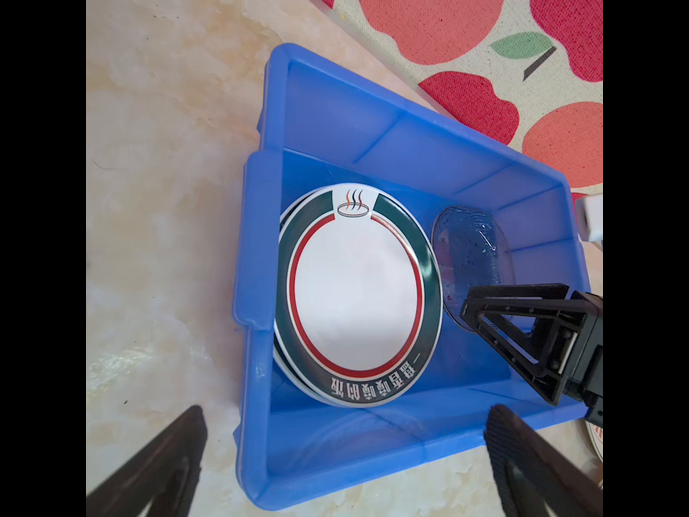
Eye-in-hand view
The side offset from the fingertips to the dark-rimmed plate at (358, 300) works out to 1.3cm right.
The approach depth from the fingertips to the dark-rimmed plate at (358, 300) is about 15.8cm.
